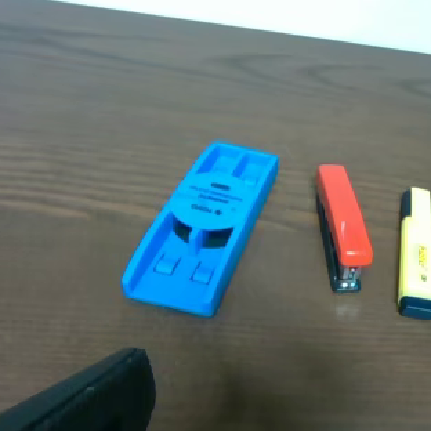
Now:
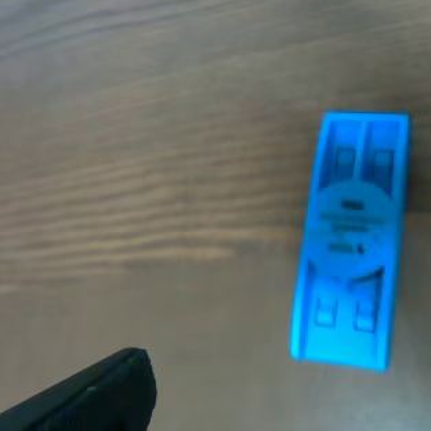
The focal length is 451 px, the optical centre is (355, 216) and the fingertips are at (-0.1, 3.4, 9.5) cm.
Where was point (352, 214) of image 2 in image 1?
[218, 191]
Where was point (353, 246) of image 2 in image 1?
[213, 209]
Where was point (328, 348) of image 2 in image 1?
[159, 291]
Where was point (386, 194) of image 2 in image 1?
[249, 188]
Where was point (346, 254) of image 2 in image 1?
[204, 213]
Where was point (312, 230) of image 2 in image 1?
[181, 193]
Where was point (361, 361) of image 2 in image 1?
[188, 305]
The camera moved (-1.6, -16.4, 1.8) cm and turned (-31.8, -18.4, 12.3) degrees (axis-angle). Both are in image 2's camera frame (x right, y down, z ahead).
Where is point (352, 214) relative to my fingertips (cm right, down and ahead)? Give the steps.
Match in image 1: (218, 191)
Lens distortion: small
With the camera's turn undone = (218, 191) rotated by (31.8, 18.4, -12.3) degrees = (325, -69)
Disparity in y = -69 - 214 = -283 px
Pixels from centre = -69 - 216 = -285 px
Depth = (focal length * move down - pixels from centre * move ahead) / disparity = (451 * (-16.4) - (-285) * 1.8) / (-283) = (-7396.4 - (-513)) / (-283) = -6883.4 / (-283) = 24.3 cm
Right of the camera = (x - centre x) * depth / focal length = (352 - 355) * 24.3 / 451 = -0.2 cm
Down from the camera = (y - centre y) * depth / focal length = (214 - 216) * 24.3 / 451 = -0.1 cm
From the fingertips = (right, down, depth) - fingertips = (-0.2, -0.1, 24.3) - (-0.1, 3.4, 9.5) = (-0.1, -3.5, 14.8) cm
Is that point where the fingertips would close? no
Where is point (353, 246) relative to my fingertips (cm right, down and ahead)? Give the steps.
Match in image 1: (213, 209)
Lens distortion: small
With the camera's turn undone = (213, 209) rotated by (31.8, 18.4, -12.3) degrees = (327, -45)
Disparity in y = -45 - 246 = -291 px
Pixels from centre = -45 - 216 = -261 px
Depth = (focal length * move down - pixels from centre * move ahead) / disparity = (451 * (-16.4) - (-261) * 1.8) / (-291) = (-7396.4 - (-469.8)) / (-291) = -6926.6 / (-291) = 23.8 cm
Right of the camera = (x - centre x) * depth / focal length = (353 - 355) * 23.8 / 451 = -0.1 cm
Down from the camera = (y - centre y) * depth / focal length = (246 - 216) * 23.8 / 451 = 1.6 cm
From the fingertips = (right, down, depth) - fingertips = (-0.1, 1.6, 23.8) - (-0.1, 3.4, 9.5) = (0.0, -1.8, 14.3) cm
Is that point where the fingertips would close? no
